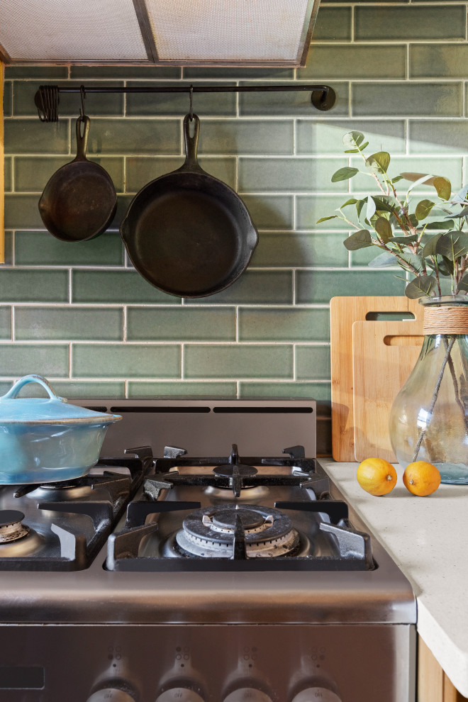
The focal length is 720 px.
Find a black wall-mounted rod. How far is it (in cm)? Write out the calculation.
Pixel: (53, 92)
Edges: (34, 96), (334, 92)
Apparent size = sqrt((334 - 34)^2 + (96 - 92)^2) = 300 px
Actual size ≈ 48.9 cm
Depth = focal length * actual size / apparent size = 720 * 48.9 / 300 = 117.4 cm
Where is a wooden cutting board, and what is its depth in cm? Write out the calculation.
Pixel: (344, 361)
Edges: (334, 457), (368, 297)
Apparent size = sqrt((368 - 334)^2 + (457 - 297)^2) = 164 px
Actual size ≈ 26.4 cm
Depth = focal length * actual size / apparent size = 720 * 26.4 / 164 = 115.9 cm
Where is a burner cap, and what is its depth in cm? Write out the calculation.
Pixel: (223, 531)
Edges: (177, 532), (296, 532)
Apparent size = 296 - 177 = 119 px
Actual size ≈ 13.4 cm
Depth = focal length * actual size / apparent size = 720 * 13.4 / 119 = 81.1 cm
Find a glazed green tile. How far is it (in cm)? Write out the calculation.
Pixel: (413, 167)
Edges: (352, 179), (462, 166)
Apparent size = sqrt((462 - 352)^2 + (179 - 166)^2) = 111 px
Actual size ≈ 18.5 cm
Depth = focal length * actual size / apparent size = 720 * 18.5 / 111 = 120.0 cm
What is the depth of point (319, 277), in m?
1.19
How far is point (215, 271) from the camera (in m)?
1.17
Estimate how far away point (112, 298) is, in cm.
119.2
